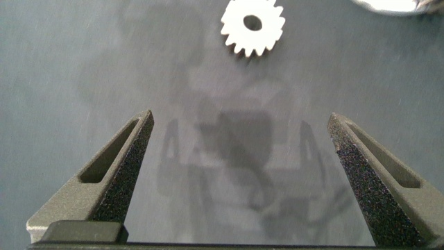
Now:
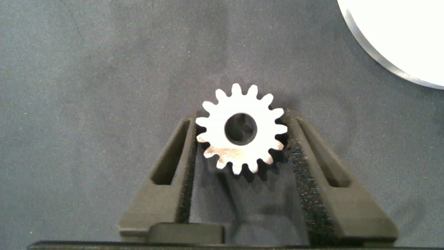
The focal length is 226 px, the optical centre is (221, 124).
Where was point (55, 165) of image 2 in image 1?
[107, 64]
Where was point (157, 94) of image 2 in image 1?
[188, 12]
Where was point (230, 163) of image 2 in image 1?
[241, 64]
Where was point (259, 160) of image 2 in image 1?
[261, 62]
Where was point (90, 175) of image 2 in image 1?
[134, 72]
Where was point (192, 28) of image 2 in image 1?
out of view
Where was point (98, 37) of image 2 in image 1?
out of view
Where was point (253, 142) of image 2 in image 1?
[260, 29]
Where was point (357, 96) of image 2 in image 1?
[332, 18]
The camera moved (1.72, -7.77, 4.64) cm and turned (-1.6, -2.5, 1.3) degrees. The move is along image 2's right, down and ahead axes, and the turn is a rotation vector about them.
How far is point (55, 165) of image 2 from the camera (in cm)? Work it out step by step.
Match in image 1: (107, 64)
Lens distortion: small
With the camera's turn undone = (107, 64) rotated by (1.6, 2.5, -1.3) degrees = (117, 61)
Disparity in y = 61 − 165 = -104 px
Pixels from centre = 61 − 124 = -63 px
Depth = (focal length × move down − pixels from centre × move ahead) ÷ disparity = (226 × (-7.77) − (-63) × 4.64) ÷ (-104) = (-1756.02 − (-292.32)) ÷ (-104) = -1463.7 ÷ (-104) = 14.1 cm
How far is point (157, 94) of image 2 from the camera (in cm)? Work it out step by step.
Match in image 1: (188, 12)
Lens distortion: small
With the camera's turn undone = (188, 12) rotated by (1.6, 2.5, -1.3) degrees = (195, 5)
Disparity in y = 5 − 94 = -89 px
Pixels from centre = 5 − 124 = -119 px
Depth = (focal length × move down − pixels from centre × move ahead) ÷ disparity = (226 × (-7.77) − (-119) × 4.64) ÷ (-89) = (-1756.02 − (-552.16)) ÷ (-89) = -1203.86 ÷ (-89) = 13.5 cm
